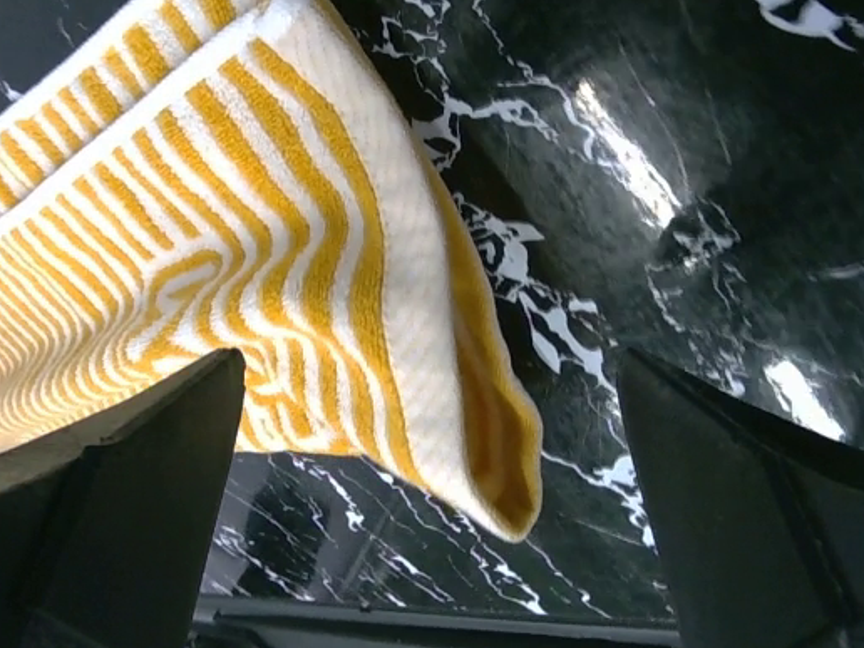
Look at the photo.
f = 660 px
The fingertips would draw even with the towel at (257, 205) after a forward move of six centimetres.
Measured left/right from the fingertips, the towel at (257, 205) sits five centimetres left.
